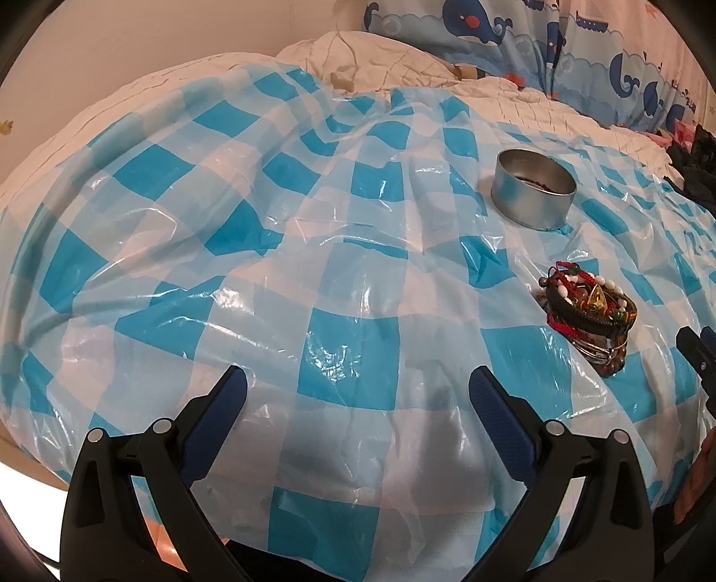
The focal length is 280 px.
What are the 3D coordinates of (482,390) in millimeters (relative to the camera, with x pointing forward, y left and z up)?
(96, -50, -39)

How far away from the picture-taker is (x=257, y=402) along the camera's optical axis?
0.12m

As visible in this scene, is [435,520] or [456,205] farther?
[456,205]

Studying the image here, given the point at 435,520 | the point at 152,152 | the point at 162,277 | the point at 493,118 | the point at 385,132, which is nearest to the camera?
the point at 435,520

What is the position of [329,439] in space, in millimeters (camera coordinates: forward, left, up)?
(125, 13, -75)

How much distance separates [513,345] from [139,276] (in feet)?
0.77

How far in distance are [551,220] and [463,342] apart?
198mm

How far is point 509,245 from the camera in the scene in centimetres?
21.3

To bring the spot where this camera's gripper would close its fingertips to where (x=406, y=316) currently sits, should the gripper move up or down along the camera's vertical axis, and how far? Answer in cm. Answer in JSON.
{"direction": "up", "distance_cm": 2.1}

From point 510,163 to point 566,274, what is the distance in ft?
0.61

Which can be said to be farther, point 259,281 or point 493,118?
point 493,118

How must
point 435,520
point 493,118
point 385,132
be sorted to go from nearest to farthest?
point 435,520, point 385,132, point 493,118

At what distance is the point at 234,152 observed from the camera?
8.52 inches

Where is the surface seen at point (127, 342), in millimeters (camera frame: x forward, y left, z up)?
(113, 127, -28)

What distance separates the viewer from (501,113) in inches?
22.06

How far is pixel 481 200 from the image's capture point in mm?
270

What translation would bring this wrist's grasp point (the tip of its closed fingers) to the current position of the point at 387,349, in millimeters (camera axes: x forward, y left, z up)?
(25, -18, 2)

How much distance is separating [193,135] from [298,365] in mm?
233

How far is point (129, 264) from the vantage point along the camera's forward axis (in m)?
0.14

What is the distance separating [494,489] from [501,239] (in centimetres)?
19.4

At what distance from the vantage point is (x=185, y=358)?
4.77 inches

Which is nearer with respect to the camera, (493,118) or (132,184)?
(132,184)

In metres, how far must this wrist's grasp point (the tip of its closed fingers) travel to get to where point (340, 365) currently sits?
0.02

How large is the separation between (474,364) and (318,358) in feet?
0.28

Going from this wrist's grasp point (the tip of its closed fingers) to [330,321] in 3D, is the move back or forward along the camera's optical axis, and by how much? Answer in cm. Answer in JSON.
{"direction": "forward", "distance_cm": 3.6}

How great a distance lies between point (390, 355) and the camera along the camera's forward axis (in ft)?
0.50

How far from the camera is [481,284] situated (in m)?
0.19
